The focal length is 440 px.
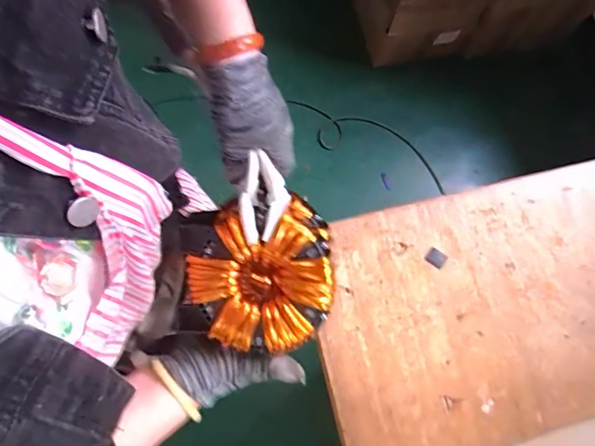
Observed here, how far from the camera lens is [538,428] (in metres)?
0.635

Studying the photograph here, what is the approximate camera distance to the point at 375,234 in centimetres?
68.7

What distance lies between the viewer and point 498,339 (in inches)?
26.01

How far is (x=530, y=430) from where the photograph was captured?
0.634 m

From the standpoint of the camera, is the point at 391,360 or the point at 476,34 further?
the point at 476,34

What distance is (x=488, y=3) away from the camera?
1361 mm

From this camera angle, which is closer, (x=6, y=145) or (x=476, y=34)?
(x=6, y=145)

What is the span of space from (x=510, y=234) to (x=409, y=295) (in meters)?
0.191

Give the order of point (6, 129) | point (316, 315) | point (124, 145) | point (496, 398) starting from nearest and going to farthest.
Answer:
1. point (6, 129)
2. point (124, 145)
3. point (316, 315)
4. point (496, 398)

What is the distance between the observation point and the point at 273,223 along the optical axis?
0.401 meters

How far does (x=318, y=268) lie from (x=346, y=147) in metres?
1.150

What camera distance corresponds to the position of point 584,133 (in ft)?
4.647

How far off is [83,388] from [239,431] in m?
1.129

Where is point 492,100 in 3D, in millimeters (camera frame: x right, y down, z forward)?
(658, -413, 1503)

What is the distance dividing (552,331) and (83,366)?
66.2 cm

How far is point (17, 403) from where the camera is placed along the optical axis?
0.209 m

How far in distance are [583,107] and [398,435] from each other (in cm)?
133.0

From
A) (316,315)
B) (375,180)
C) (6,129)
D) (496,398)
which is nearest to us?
(6,129)

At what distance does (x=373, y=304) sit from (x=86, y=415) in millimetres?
465

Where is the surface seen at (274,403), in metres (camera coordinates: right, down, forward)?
(-0.064, 0.509, 1.256)

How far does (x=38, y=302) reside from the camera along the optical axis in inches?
8.60

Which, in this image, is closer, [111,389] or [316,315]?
[111,389]

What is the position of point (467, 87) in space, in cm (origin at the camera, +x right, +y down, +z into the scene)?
(58.1, -46.5, 152.1)
